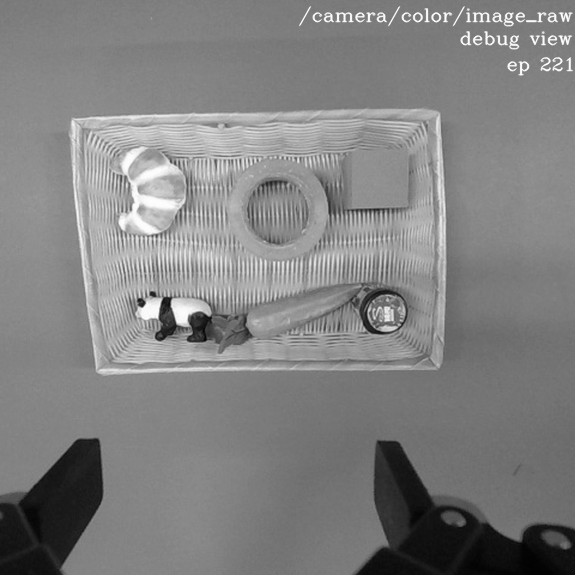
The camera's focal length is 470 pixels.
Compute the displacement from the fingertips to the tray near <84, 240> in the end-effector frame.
Left: 19.1 cm, up: 8.9 cm and forward: 35.3 cm.
